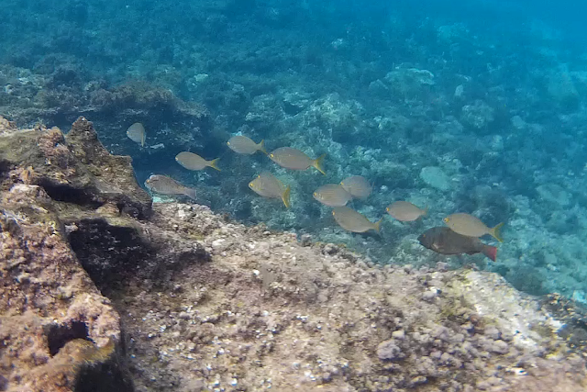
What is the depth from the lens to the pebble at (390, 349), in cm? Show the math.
Edges: (376, 352), (402, 352)
Real size across the view ≈ 17.2 cm
Size in pixels = 402 - 376 = 26 px
Focal length ≈ 370 px
Depth = focal length · real size / size in pixels = 370 · 17.2 / 26 = 244.8 cm
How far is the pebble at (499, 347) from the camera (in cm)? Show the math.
Edges: (490, 347), (508, 347)
Real size across the view ≈ 12.8 cm
Size in pixels = 508 - 490 = 18 px
Depth = focal length · real size / size in pixels = 370 · 12.8 / 18 = 263.1 cm
